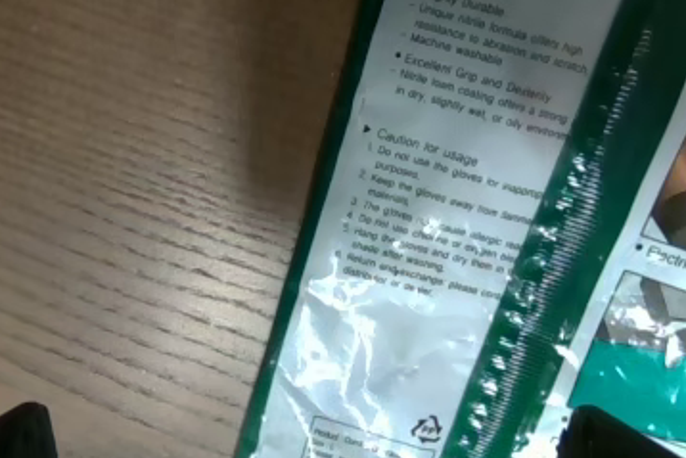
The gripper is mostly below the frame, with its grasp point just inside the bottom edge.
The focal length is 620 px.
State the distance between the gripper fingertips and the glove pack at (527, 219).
3.4 in.
